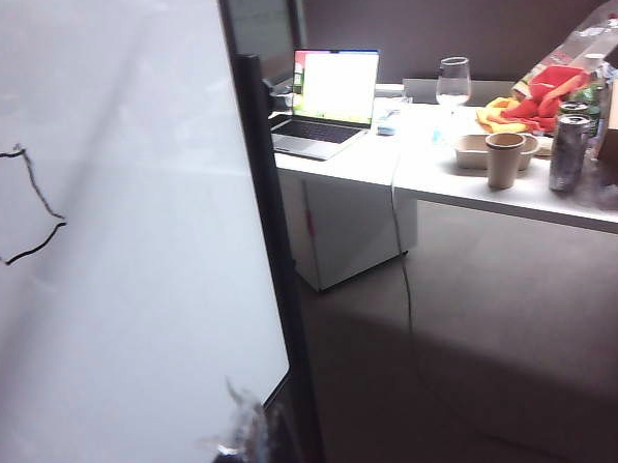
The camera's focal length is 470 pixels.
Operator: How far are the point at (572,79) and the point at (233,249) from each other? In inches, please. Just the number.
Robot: 41.0
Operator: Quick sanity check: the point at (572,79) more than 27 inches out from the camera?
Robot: yes
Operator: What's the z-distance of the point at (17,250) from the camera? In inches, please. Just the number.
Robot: 13.8
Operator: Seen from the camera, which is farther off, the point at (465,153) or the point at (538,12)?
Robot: point at (538,12)
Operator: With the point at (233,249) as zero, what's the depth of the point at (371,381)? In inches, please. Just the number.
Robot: 38.1
